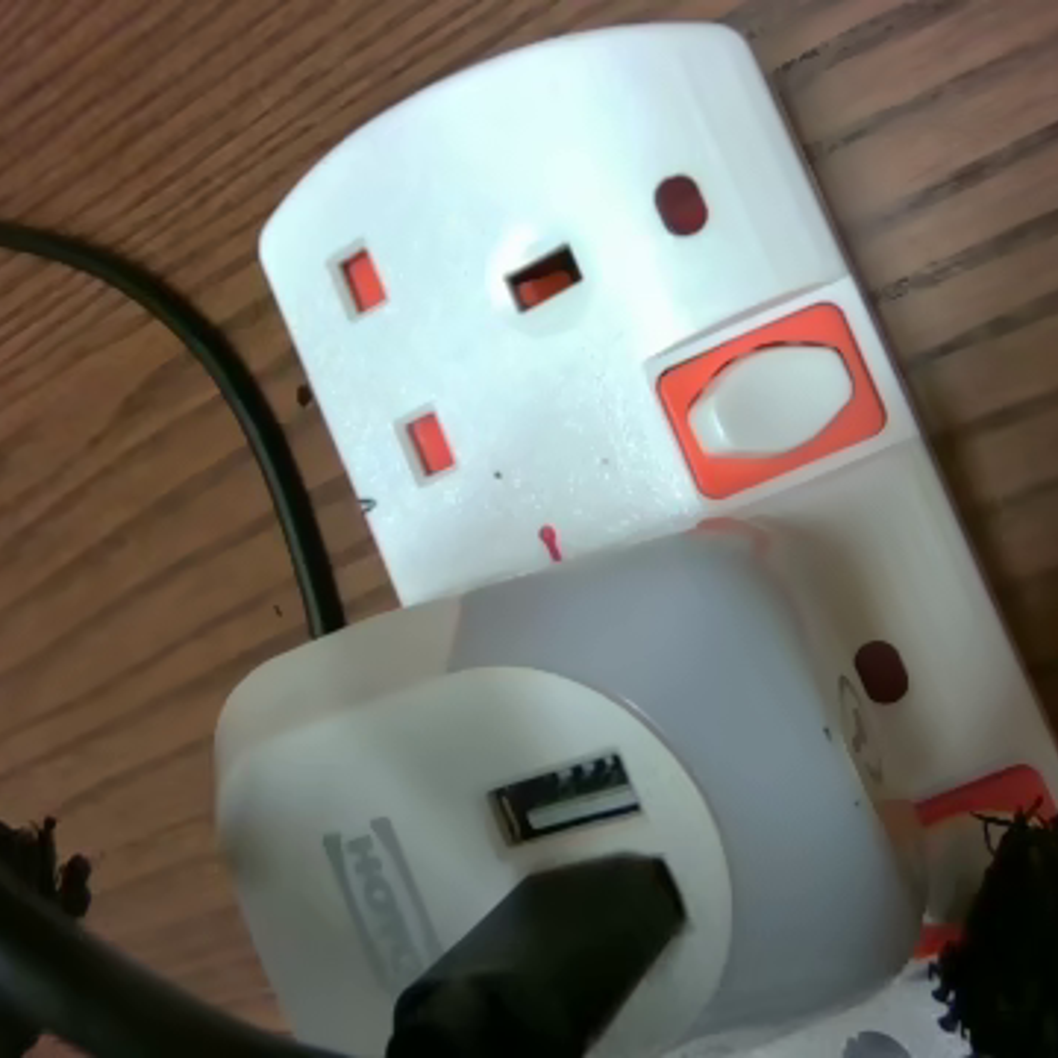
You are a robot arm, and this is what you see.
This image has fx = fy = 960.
The red-framed switch less wide than 1 in?
A: No B: Yes
Answer:
B
What's the depth to the white adapter?
A: 6 in B: 3 in
Answer:
B
depth check: the red-framed switch vs the charger, which is farther
A: the charger B: the red-framed switch
Answer:
B
Calculate the distance from the white adapter @ [562, 768] to the socket @ [592, 351].
A: 3 in B: 2 in
Answer:
B
